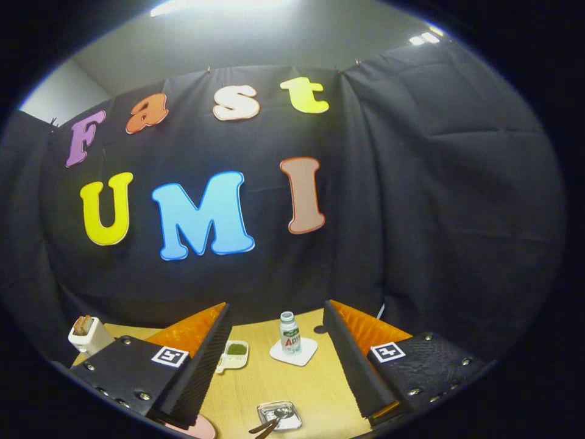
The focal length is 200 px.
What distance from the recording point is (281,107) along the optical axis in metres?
0.697

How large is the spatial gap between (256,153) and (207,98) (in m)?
0.369

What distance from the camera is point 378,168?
763 millimetres

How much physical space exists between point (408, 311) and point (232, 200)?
0.839 m

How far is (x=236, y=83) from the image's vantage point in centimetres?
64.5

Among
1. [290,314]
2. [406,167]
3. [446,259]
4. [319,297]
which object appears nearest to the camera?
[290,314]

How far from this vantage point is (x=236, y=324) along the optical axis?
0.641 meters

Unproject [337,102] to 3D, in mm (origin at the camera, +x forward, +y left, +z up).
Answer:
(774, -222, 631)

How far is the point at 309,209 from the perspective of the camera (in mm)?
721

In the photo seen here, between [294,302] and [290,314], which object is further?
[294,302]

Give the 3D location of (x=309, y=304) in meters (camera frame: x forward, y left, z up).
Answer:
(0.733, -0.075, -0.389)

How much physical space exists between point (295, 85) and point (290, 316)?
1029 mm

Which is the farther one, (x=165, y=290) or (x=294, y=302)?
(x=294, y=302)

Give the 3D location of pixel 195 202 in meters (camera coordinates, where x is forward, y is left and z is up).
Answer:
(0.600, 0.318, 0.069)

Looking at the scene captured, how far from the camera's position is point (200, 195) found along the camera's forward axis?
0.606 meters

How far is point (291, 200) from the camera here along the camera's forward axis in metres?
0.703

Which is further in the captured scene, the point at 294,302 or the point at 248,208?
the point at 294,302

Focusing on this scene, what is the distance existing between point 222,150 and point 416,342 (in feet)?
2.388

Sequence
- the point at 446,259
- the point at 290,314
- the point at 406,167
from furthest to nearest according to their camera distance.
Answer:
the point at 406,167
the point at 446,259
the point at 290,314

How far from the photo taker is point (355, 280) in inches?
30.07

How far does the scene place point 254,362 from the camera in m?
0.425

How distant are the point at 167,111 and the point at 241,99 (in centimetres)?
30.4

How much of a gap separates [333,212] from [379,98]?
2.123 feet
